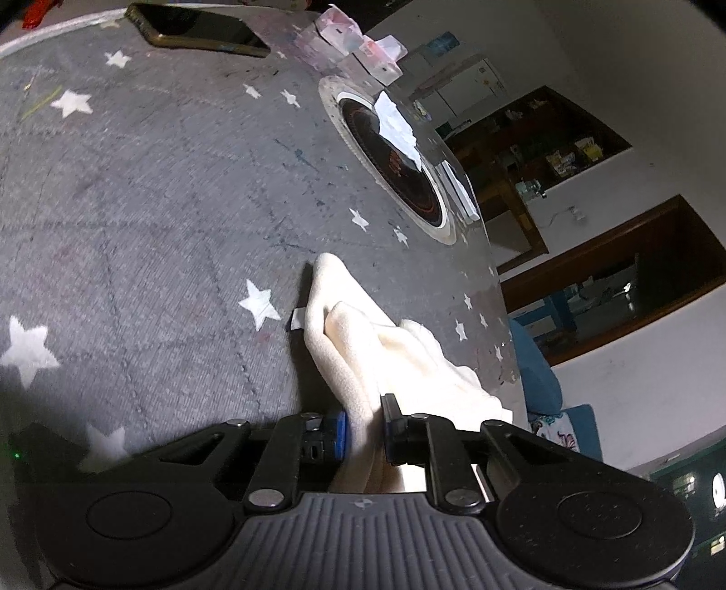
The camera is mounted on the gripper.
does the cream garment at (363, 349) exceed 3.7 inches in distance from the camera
yes

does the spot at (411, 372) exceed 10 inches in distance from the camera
no

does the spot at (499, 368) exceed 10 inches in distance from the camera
yes

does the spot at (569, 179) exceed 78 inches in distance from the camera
yes

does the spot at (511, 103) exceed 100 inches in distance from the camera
yes

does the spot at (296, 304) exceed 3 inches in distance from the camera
yes

